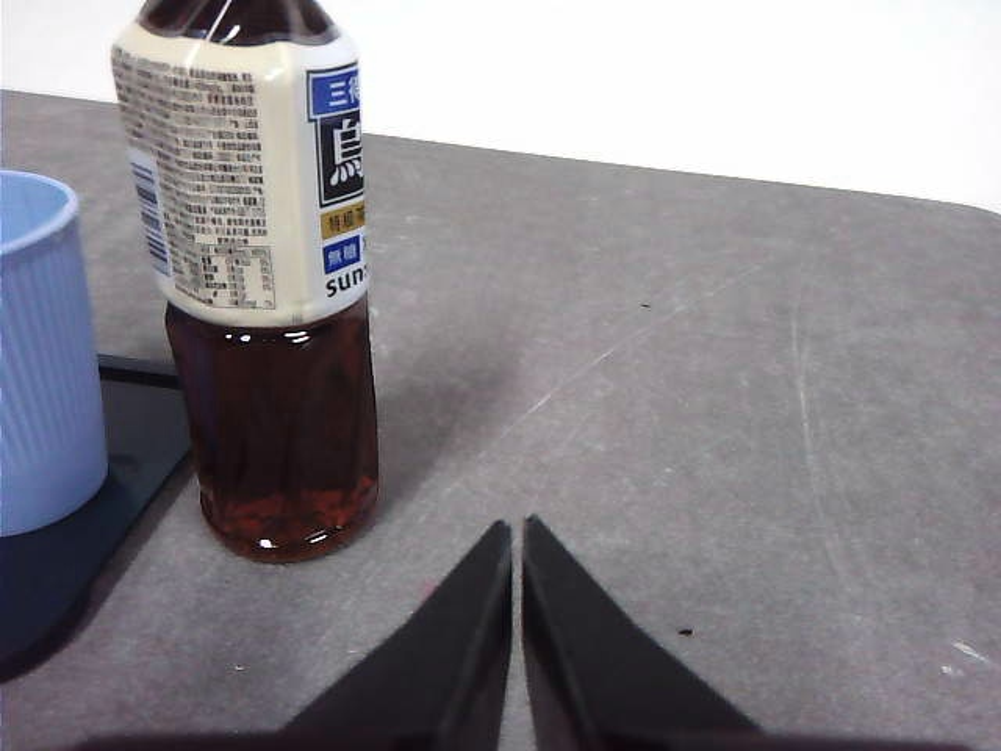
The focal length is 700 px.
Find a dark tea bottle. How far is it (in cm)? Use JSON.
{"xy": [241, 102], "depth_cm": 16.5}
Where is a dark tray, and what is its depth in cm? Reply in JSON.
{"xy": [50, 564], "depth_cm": 23.3}
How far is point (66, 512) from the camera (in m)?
0.250
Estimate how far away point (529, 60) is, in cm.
61.4
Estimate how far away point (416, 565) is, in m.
0.256
